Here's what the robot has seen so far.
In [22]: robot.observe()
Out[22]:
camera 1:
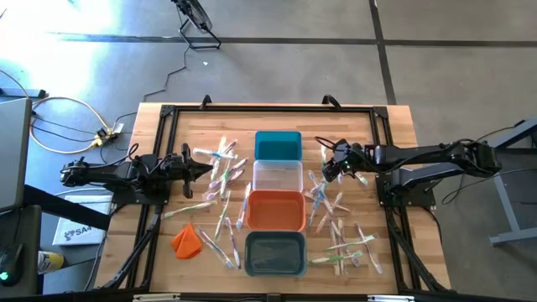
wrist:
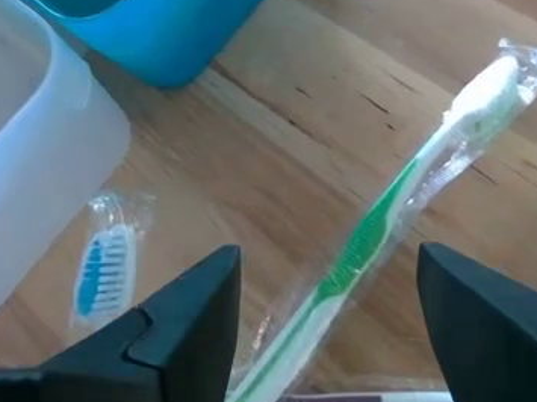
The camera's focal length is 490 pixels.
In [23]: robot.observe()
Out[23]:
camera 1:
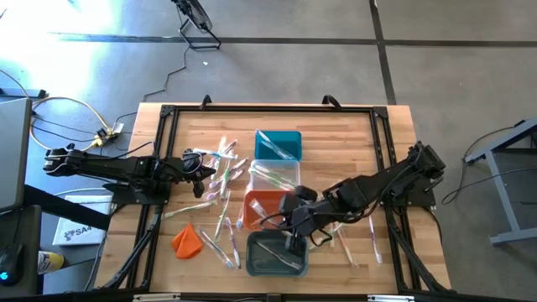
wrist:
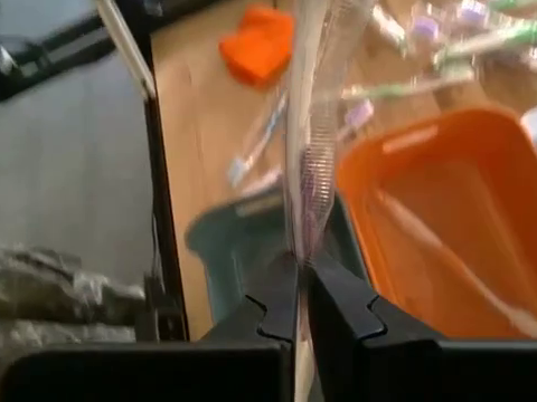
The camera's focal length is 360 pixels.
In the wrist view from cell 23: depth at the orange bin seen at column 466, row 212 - 0.324 m
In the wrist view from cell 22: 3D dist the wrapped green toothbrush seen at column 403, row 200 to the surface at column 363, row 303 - 0.039 m
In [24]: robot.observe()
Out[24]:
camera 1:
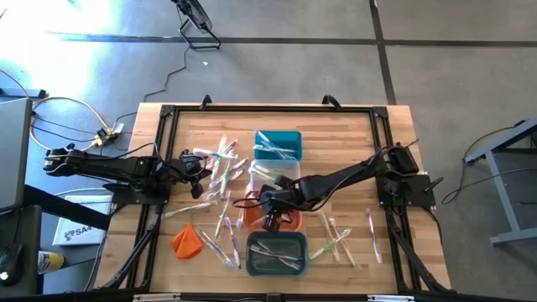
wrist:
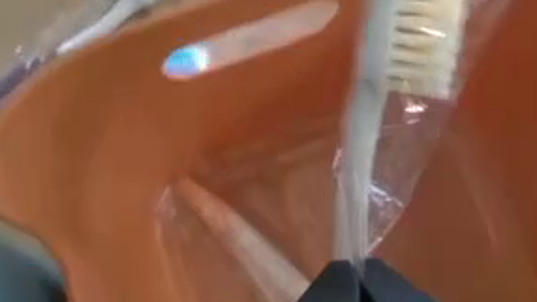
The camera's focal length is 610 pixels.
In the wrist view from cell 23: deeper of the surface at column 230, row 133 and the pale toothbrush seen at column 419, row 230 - the surface at column 230, row 133
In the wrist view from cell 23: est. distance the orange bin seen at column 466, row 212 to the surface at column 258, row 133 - 0.231 m
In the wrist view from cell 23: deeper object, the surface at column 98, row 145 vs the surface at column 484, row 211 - the surface at column 98, row 145
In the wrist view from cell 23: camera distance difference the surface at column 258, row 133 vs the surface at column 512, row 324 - 0.135 m
